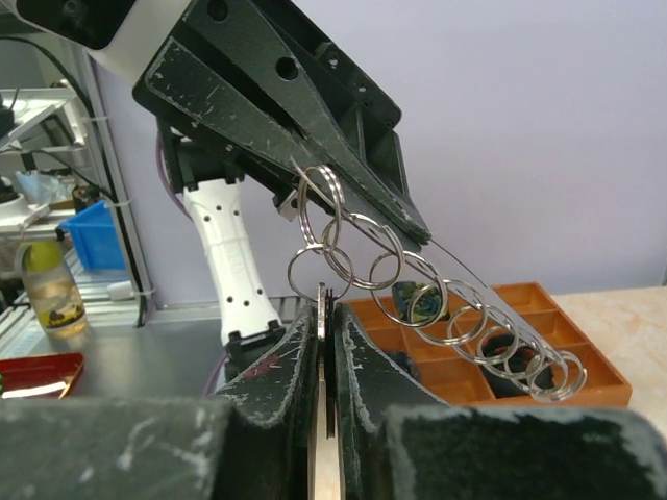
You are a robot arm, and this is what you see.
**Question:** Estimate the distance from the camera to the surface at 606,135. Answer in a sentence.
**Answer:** The camera is 756 millimetres from the surface at 606,135.

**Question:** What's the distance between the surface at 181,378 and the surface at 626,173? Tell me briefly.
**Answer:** Roughly 828 millimetres in a straight line.

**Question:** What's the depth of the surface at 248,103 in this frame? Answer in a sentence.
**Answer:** Its depth is about 175 millimetres.

